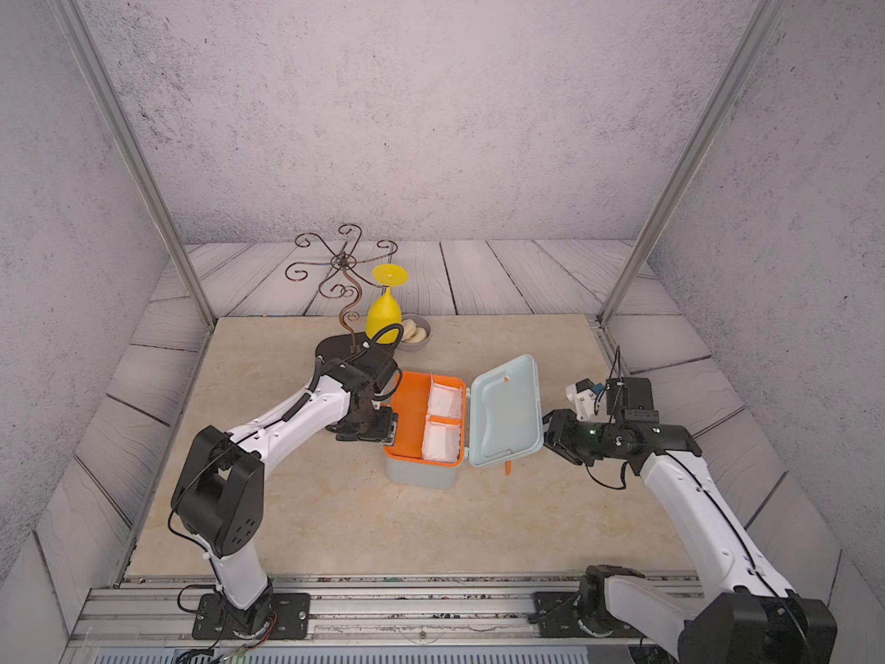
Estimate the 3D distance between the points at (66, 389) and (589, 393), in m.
0.910
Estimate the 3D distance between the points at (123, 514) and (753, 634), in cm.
101.0
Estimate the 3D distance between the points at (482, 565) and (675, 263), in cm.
80.6
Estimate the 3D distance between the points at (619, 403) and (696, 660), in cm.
32.6
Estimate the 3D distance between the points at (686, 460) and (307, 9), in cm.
91.4
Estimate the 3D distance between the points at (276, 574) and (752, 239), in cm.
109.6
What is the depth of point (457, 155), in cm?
91.8
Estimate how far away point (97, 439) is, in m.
0.788
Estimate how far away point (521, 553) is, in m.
0.822
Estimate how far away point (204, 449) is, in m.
0.478
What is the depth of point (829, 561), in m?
0.644
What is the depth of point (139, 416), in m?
0.927
